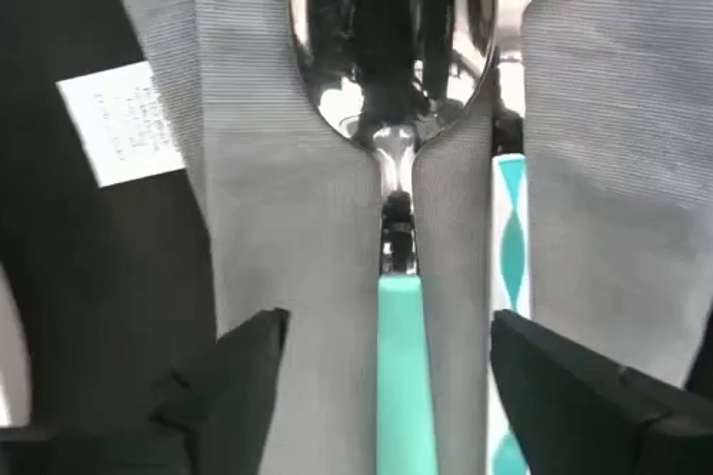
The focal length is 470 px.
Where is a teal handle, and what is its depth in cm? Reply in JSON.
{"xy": [406, 445], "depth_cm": 12.4}
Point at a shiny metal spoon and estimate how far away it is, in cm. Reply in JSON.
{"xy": [393, 55], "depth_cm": 9.2}
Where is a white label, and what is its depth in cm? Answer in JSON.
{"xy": [112, 98], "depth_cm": 10.6}
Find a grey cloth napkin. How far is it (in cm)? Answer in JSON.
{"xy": [286, 183], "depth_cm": 10.5}
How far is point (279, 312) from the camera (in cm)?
10.3
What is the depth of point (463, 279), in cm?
11.1
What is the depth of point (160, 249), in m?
0.122
